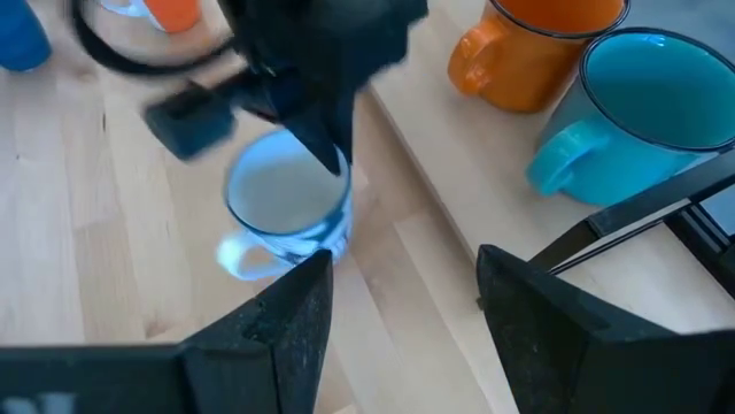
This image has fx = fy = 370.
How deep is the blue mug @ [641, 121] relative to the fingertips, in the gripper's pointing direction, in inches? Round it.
9 in
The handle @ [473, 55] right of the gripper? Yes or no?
yes
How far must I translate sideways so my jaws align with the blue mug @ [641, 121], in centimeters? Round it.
22 cm to the right
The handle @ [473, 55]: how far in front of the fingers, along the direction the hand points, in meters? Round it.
0.23 m
